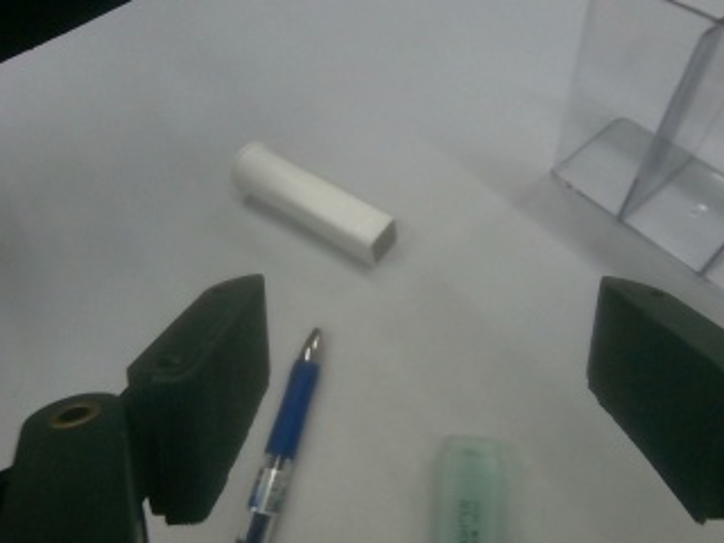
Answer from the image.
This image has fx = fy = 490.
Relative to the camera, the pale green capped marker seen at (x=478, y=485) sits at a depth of 0.16 metres.
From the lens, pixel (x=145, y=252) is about 0.26 metres away.
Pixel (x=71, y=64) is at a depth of 0.36 metres.
